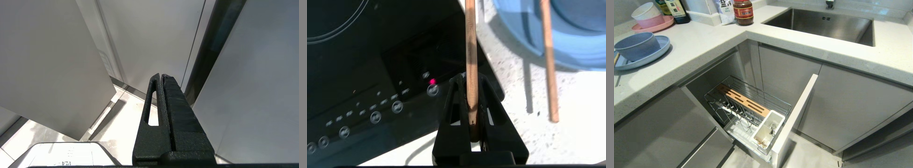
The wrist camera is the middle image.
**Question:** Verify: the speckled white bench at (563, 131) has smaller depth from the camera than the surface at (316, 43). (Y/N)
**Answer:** Y

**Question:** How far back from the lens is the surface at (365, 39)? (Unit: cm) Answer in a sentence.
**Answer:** Along the camera's viewing axis, the surface at (365, 39) is 19.1cm out.

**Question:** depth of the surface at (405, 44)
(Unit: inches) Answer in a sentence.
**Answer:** The estimated depth of the surface at (405, 44) from the camera is 7.2in.

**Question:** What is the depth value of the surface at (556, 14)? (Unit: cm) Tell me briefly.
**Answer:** From the lens, the surface at (556, 14) is about 15.8cm away.

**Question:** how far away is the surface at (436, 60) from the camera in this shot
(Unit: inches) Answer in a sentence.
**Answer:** The range from the camera to the surface at (436, 60) is 7.0in.

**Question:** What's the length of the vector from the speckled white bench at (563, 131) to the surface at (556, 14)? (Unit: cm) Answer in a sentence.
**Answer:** Taking depth into account, the speckled white bench at (563, 131) and the surface at (556, 14) are 12.4cm apart.

